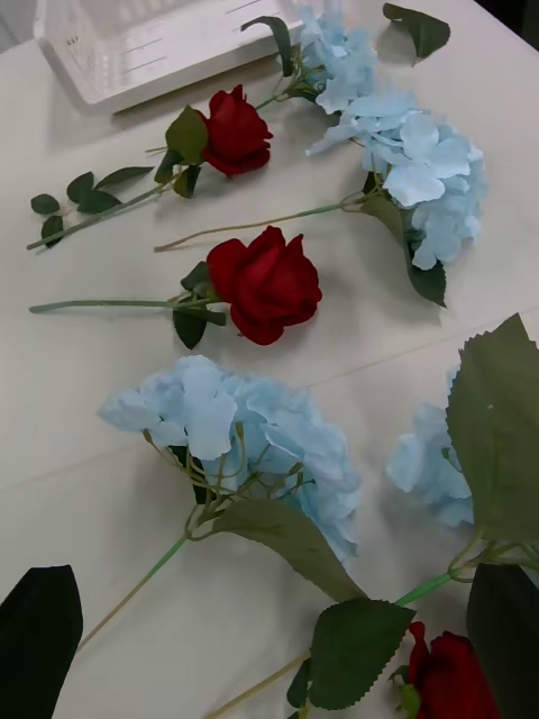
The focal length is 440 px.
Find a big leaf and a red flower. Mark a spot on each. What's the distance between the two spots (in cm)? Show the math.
Big leaf: pixel (294, 537), depth ≈ 23.2 cm
Red flower: pixel (268, 285), depth ≈ 33.4 cm
Offset across the image ≈ 15.0 cm
Depth offset = 33.4 - 23.2 = 10.2 cm
Distance = √(offset across the image² + depth offset²) = √(15.0² + 10.2²) = 18.1 cm
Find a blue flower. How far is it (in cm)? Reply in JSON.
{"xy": [275, 433], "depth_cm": 24.0}
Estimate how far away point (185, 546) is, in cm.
31.4
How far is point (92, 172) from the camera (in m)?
0.557
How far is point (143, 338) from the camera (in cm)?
41.3
